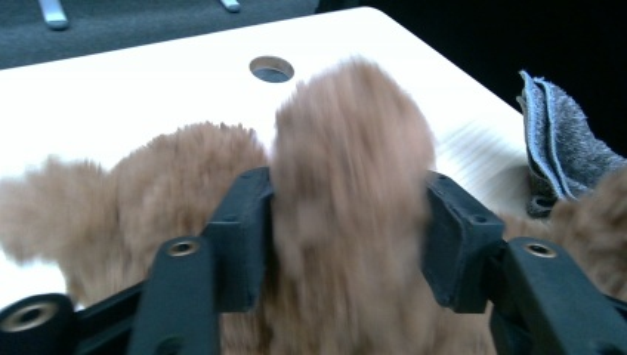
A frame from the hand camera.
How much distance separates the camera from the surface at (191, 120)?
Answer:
About 28.3 centimeters
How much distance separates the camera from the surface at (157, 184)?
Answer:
About 10.3 centimeters
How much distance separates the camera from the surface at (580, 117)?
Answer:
About 25.8 centimeters
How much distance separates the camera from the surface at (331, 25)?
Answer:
About 43.4 centimeters
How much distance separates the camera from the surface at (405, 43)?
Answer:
About 44.5 centimeters
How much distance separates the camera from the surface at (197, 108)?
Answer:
About 29.2 centimeters
